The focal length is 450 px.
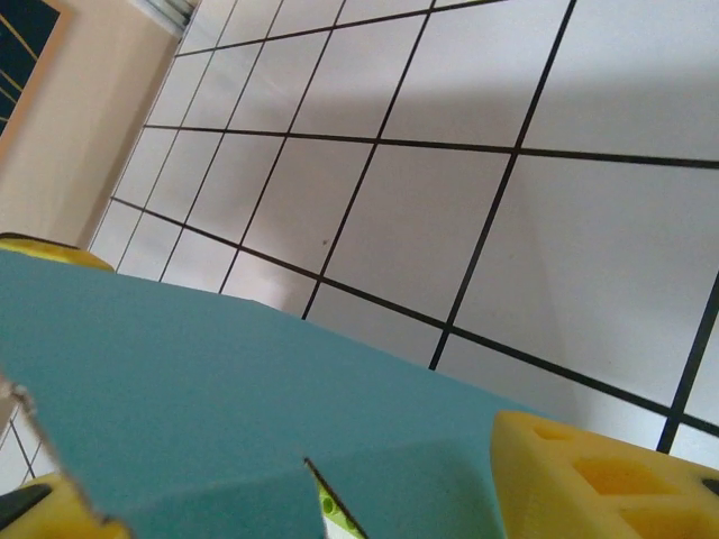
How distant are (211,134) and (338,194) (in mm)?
213

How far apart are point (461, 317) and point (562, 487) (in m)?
0.165

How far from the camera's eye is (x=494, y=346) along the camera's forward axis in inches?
8.28

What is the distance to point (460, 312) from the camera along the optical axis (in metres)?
0.226

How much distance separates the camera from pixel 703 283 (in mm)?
168

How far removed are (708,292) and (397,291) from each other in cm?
14.1

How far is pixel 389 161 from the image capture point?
0.940ft

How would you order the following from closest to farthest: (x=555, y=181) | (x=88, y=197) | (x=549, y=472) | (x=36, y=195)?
(x=549, y=472)
(x=555, y=181)
(x=36, y=195)
(x=88, y=197)

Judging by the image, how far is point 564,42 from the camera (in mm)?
235

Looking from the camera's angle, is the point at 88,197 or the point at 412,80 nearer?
the point at 412,80

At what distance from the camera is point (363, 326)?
0.854 feet

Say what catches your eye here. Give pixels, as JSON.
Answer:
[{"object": "blue card", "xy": [191, 382]}]

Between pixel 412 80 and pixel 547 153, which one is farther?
pixel 412 80

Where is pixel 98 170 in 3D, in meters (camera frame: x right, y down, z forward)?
(-0.371, -0.148, 0.626)

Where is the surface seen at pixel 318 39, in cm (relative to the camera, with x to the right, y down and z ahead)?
(-3.5, -20.1, 37.8)

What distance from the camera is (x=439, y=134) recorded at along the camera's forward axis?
0.268m

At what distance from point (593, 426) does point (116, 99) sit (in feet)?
2.277

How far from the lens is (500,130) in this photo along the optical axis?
0.797 feet
